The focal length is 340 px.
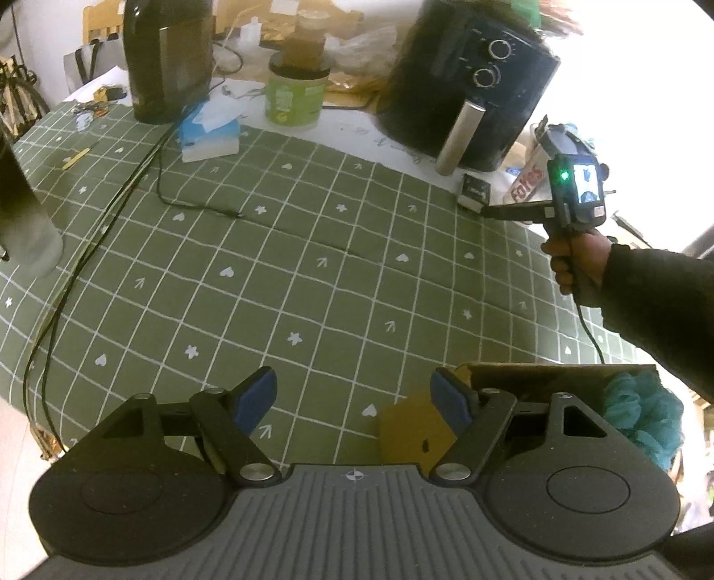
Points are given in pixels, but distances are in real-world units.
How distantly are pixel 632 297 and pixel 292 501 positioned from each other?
381mm

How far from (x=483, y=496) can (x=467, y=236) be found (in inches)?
17.54

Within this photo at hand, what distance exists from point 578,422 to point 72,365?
1.299ft

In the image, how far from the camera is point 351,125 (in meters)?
0.519

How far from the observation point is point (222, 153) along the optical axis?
414mm

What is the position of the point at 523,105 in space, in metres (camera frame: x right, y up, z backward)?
(0.263, 0.295, -0.404)

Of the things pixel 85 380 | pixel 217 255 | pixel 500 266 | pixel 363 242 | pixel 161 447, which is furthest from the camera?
pixel 500 266

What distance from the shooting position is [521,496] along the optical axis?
0.047 meters

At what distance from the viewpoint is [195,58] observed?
15.06 inches

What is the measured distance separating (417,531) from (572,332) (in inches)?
19.74

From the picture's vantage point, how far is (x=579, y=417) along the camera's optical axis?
0.072m

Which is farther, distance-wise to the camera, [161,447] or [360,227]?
[360,227]

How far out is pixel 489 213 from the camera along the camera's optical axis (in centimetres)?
38.4

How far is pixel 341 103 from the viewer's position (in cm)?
54.1

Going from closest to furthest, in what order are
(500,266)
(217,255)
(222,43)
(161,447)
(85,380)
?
(161,447) → (85,380) → (217,255) → (500,266) → (222,43)

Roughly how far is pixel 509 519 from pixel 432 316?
0.340 m

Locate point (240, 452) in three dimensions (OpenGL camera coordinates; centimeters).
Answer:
(-2.5, -3.4, -6.5)

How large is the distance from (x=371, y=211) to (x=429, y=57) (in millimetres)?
250

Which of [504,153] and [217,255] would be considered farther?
[504,153]

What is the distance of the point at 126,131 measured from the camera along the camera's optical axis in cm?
40.4

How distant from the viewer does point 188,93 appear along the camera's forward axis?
1.377 feet

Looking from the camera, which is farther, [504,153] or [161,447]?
[504,153]

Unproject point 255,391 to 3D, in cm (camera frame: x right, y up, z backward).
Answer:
(-3.5, -3.3, -11.0)
